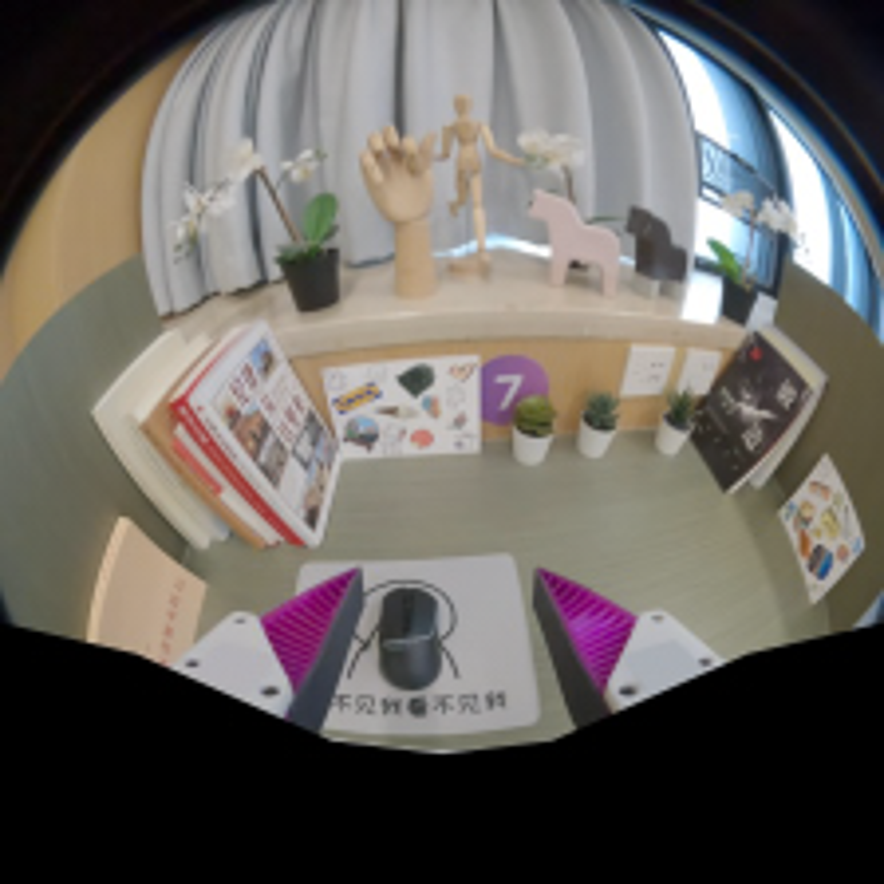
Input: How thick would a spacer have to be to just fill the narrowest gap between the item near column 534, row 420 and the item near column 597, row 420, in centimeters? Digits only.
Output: 4.5
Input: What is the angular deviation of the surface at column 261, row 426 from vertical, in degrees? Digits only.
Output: 13
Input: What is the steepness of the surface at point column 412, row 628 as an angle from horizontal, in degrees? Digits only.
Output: 18
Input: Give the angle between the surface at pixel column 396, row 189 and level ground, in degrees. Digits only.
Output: 84
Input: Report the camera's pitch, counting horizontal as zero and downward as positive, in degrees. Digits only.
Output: 43
